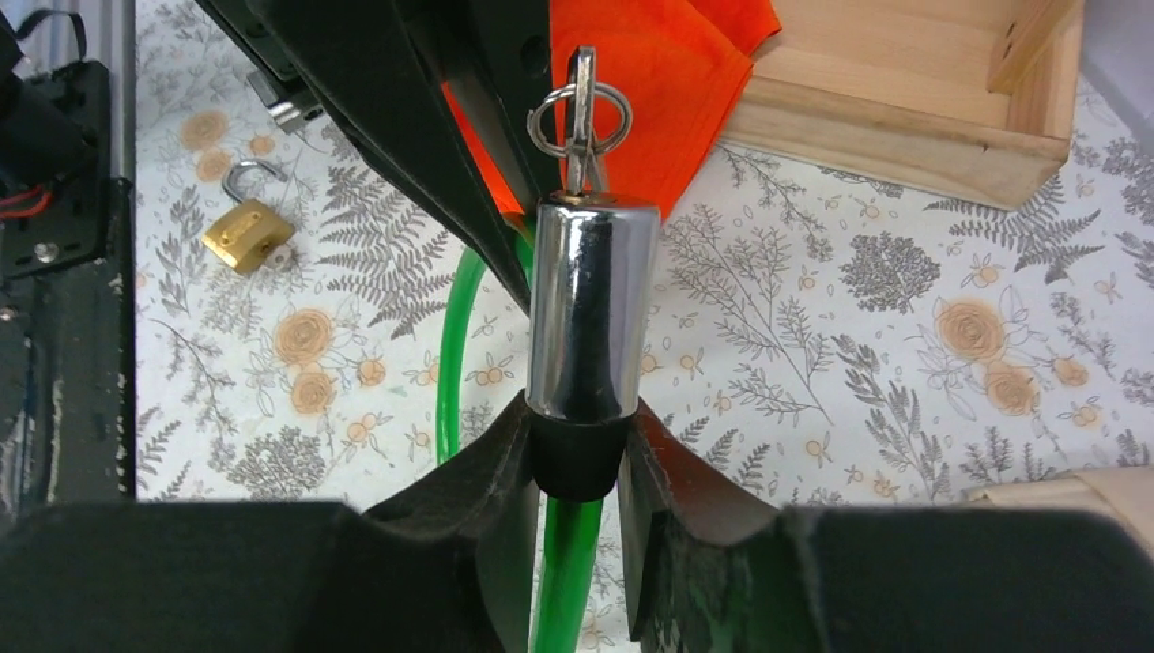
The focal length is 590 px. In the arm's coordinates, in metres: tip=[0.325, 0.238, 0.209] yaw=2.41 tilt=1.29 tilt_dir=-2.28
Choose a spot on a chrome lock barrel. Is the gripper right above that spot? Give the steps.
Chrome lock barrel: at (592, 299)
Where the gripper would land: (579, 405)
Gap right in the picture ~ 0.006 m
Gap up in the picture ~ 0.002 m
Picture right, in the arm's axes = (cos(yaw), sin(yaw)) = (cos(2.41), sin(2.41)) = (-0.744, 0.668)
Picture up, in the arm's axes = (-sin(yaw), cos(yaw)) = (-0.668, -0.744)
Move = gap right * picture right + gap up * picture up = 0.006 * (-0.744, 0.668) + 0.002 * (-0.668, -0.744) = (-0.006, 0.003) m
Goal = tip + move = (0.325, 0.238) + (-0.006, 0.003) = (0.319, 0.241) m
Distance to move = sqrt((-0.006)**2 + 0.003**2) = 0.007 m
Lined up (within 0.02 m)? 0.007 < 0.02, so yes
